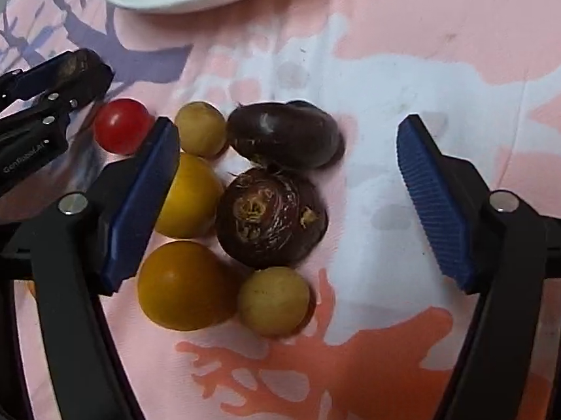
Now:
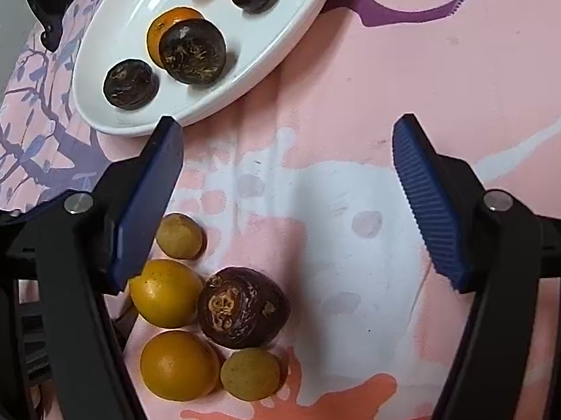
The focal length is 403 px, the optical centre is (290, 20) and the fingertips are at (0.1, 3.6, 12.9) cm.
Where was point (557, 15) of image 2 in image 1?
out of view
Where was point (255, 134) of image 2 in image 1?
[303, 19]
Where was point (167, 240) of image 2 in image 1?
[188, 128]
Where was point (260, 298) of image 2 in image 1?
[299, 202]
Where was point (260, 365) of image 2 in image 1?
[285, 291]
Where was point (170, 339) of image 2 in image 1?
[178, 254]
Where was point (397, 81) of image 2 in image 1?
out of view
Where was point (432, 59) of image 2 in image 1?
out of view
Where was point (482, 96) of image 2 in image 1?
[557, 3]
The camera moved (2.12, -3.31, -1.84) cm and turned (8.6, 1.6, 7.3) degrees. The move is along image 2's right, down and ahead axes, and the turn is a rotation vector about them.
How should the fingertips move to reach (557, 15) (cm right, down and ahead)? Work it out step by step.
Same point in image 1: out of view, so can't triangulate
Depth by eye ≈ 15.8 cm
Right of the camera ≈ 12.4 cm
Down from the camera ≈ -0.3 cm
From the fingertips = (right, down, depth) - fingertips = (12.4, -0.3, 15.8) - (0.1, 3.6, 12.9) = (12.3, -3.9, 2.9) cm
Between the fingers? no
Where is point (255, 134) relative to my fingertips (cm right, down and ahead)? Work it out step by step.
Same point in image 1: (303, 19)
Lens distortion: small
Corrected for the turn = (303, 19) rotated by (-8.6, -1.6, -7.3) degrees = (295, 79)
Disparity in y = 79 - 134 = -55 px
Pixels from centre = 79 - 20 = 59 px
Depth = (focal length · move down - pixels from centre · move ahead) / disparity = (403 · (-3.31) - 59 · (-1.84)) / (-55) = (-1333.93 - (-108.56)) / (-55) = -1225.37 / (-55) = 22.3 cm
Right of the camera = (x - centre x) · depth / focal length = (255 - 290) · 22.3 / 403 = -1.9 cm
Down from the camera = (y - centre y) · depth / focal length = (134 - 20) · 22.3 / 403 = 6.3 cm
From the fingertips = (right, down, depth) - fingertips = (-1.9, 6.3, 22.3) - (0.1, 3.6, 12.9) = (-2.0, 2.7, 9.4) cm
Between the fingers? no
